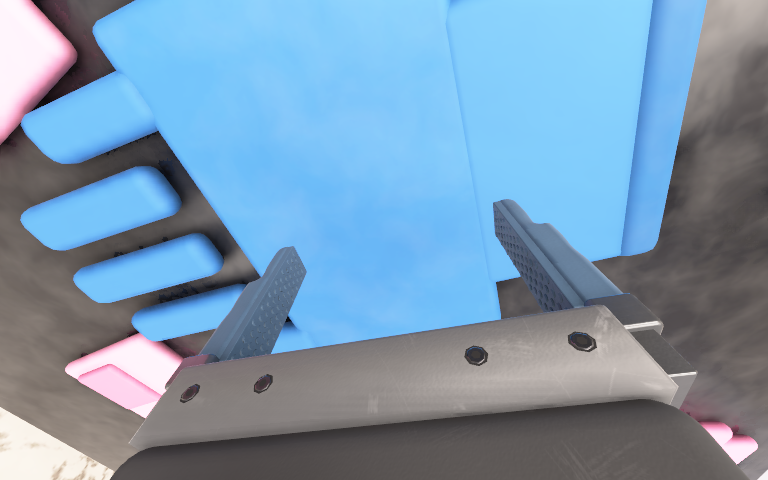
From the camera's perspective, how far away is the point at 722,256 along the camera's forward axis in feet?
0.84

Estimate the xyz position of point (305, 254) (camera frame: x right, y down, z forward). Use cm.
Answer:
(-7.1, 1.3, 24.8)

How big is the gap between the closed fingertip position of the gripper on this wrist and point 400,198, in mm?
71

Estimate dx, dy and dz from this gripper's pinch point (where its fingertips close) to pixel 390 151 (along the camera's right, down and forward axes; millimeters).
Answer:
(0, -64, 43)

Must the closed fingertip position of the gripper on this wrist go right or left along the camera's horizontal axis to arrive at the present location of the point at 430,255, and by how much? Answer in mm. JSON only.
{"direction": "right", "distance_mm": 37}

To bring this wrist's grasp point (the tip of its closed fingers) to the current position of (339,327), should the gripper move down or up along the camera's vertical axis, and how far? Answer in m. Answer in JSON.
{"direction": "down", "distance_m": 0.094}

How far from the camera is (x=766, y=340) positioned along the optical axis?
312mm

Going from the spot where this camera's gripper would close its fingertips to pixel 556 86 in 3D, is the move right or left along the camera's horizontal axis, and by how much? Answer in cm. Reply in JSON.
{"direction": "right", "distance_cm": 10.5}

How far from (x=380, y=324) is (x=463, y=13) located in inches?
10.30

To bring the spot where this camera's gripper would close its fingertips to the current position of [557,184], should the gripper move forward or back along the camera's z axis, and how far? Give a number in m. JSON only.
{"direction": "forward", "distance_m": 0.051}

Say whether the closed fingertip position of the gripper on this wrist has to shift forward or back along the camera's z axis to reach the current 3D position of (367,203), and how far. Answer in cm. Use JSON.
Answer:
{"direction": "forward", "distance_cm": 6.5}

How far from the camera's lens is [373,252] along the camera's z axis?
0.24 metres

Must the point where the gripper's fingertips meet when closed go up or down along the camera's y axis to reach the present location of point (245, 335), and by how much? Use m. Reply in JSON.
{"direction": "down", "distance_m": 0.037}

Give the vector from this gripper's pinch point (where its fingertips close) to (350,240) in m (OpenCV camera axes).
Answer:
(-0.033, 0.001, 0.084)

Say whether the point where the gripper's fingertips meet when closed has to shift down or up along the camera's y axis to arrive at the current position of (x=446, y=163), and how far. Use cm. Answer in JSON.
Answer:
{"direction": "up", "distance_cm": 5.6}

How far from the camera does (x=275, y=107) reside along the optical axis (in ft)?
0.61

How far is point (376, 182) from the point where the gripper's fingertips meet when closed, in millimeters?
72

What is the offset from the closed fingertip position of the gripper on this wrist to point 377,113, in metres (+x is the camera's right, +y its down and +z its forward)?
(-0.009, -0.085, 0.031)

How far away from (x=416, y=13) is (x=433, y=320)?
0.25 m

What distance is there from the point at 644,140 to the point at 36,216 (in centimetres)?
47.8
